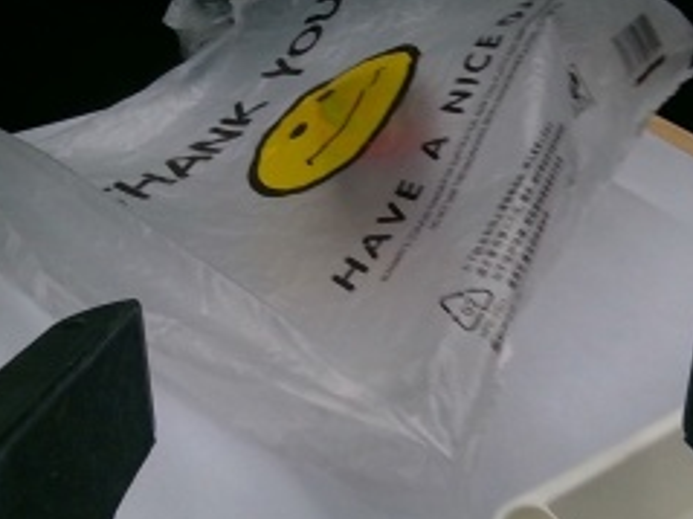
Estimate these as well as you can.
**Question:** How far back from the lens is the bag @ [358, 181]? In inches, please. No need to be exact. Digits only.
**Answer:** 11

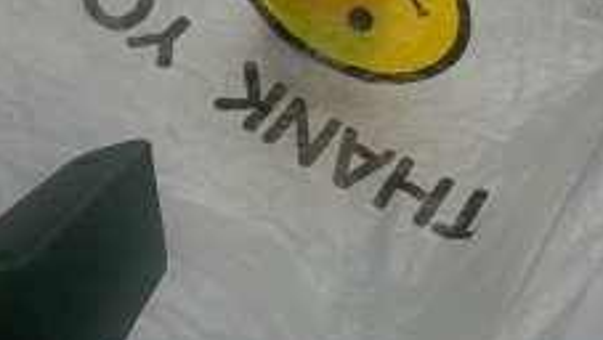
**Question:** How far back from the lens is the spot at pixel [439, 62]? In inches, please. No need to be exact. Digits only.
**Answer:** 10

